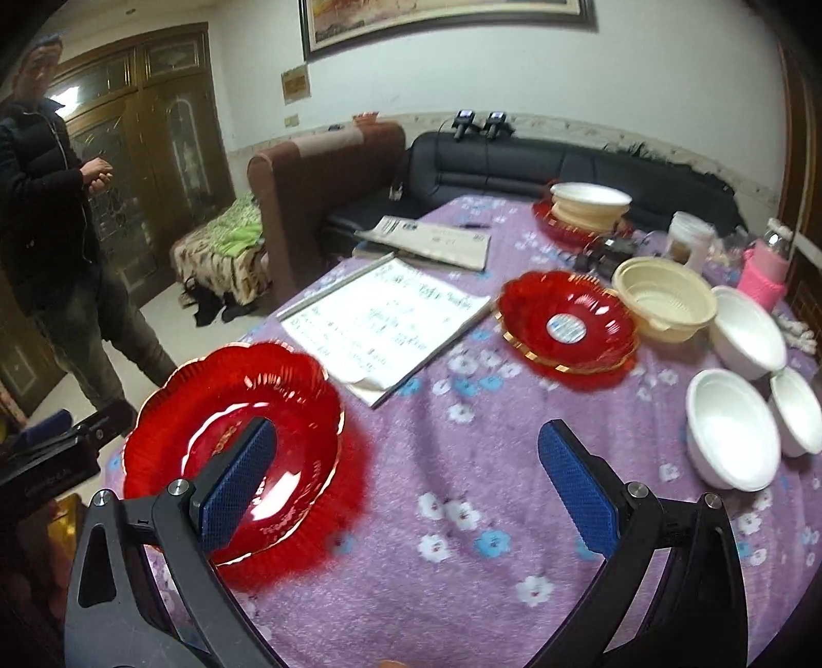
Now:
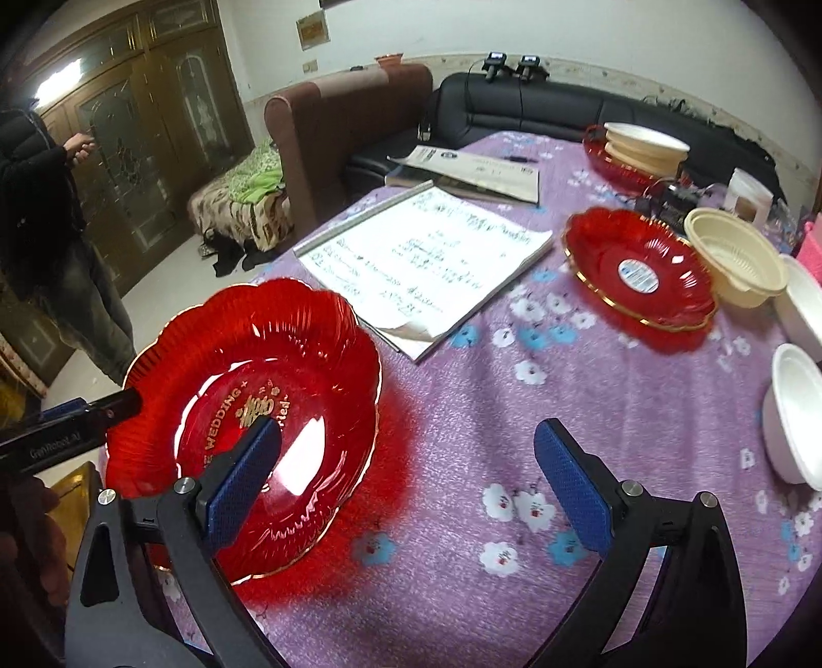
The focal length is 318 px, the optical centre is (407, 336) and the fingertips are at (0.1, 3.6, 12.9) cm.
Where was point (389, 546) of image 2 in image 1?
[351, 540]
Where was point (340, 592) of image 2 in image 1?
[314, 575]
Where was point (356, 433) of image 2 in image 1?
[325, 457]
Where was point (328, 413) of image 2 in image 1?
[304, 444]
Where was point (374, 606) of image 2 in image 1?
[340, 585]
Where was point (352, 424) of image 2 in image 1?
[322, 451]
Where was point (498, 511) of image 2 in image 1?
[430, 512]
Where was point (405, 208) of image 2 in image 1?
[369, 279]
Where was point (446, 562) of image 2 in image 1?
[393, 551]
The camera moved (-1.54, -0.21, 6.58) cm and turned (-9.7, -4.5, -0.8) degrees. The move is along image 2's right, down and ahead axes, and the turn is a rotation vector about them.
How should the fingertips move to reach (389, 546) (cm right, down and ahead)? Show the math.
In image 1: (351, 540)
Lens distortion: too large to triangulate
Estimated depth ~ 13.3 cm
Right of the camera ~ -0.9 cm
Down from the camera ~ 10.5 cm
Offset = (right, down, depth) - fingertips = (-0.9, 10.5, 13.3) - (0.1, 3.6, 12.9) = (-1.0, 6.9, 0.4) cm
Between the fingers? no
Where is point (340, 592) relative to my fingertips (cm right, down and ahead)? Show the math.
In image 1: (314, 575)
Lens distortion: significant, but it mostly cancels in the depth
Without the rotation = (314, 575) rotated by (9.7, 4.5, 0.8) degrees = (346, 495)
Parallax in y = 495 - 592 = -97 px
Pixels from centre = 495 - 336 = 159 px
Depth = (focal length * move down - pixels from centre * move ahead) / parallax = (318 * (-0.21) - 159 * 6.58) / (-97) = (-66.78 - 1046.22) / (-97) = -1113 / (-97) = 11.5 cm
Right of the camera ~ -3.3 cm
Down from the camera ~ 12.6 cm
Offset = (right, down, depth) - fingertips = (-3.3, 12.6, 11.5) - (0.1, 3.6, 12.9) = (-3.4, 9.0, -1.4) cm
Between the fingers? no
